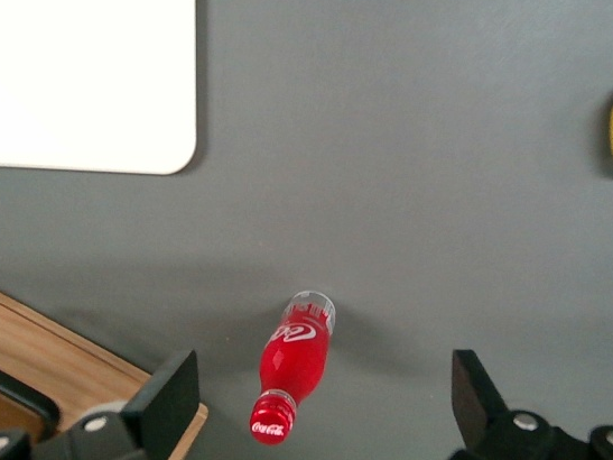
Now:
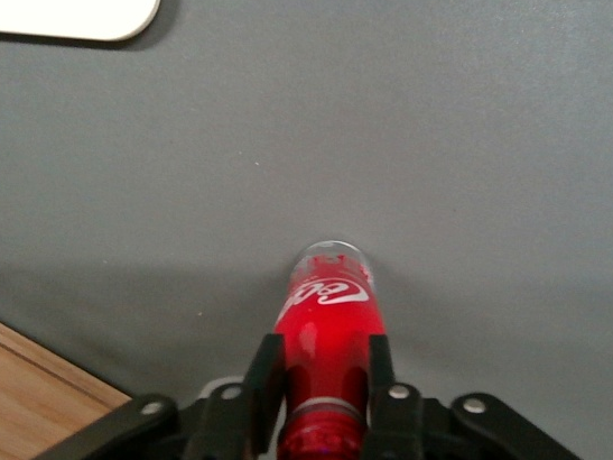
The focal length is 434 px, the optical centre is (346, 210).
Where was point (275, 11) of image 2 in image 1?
[267, 149]
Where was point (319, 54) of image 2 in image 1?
[297, 175]
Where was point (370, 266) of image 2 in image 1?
[333, 307]
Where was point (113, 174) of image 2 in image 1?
[169, 252]
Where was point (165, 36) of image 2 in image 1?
[199, 166]
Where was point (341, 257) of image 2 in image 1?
[309, 305]
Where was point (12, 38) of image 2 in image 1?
[105, 171]
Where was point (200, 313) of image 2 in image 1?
[227, 339]
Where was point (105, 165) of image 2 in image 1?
[164, 247]
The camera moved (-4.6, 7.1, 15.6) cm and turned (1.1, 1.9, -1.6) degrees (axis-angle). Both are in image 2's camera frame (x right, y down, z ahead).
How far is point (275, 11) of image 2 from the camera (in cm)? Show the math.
Same point in image 1: (267, 149)
Lens distortion: small
With the camera's turn undone = (267, 149) rotated by (-1.1, -1.9, 1.6) degrees = (254, 155)
Parallax in y = 155 − 11 = 144 px
Pixels from centre = 155 − 210 = -55 px
Depth = (focal length × move down − pixels from centre × move ahead) ÷ parallax = (434 × 7.1 − (-55) × 15.6) ÷ 144 = (3081.4 − (-858)) ÷ 144 = 3939.4 ÷ 144 = 27.4 cm
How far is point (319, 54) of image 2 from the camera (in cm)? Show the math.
Same point in image 1: (297, 175)
Lens distortion: small
With the camera's turn undone = (297, 175) rotated by (-1.1, -1.9, 1.6) degrees = (283, 182)
Parallax in y = 182 − 54 = 128 px
Pixels from centre = 182 − 210 = -28 px
Depth = (focal length × move down − pixels from centre × move ahead) ÷ parallax = (434 × 7.1 − (-28) × 15.6) ÷ 128 = (3081.4 − (-436.8)) ÷ 128 = 3518.2 ÷ 128 = 27.5 cm
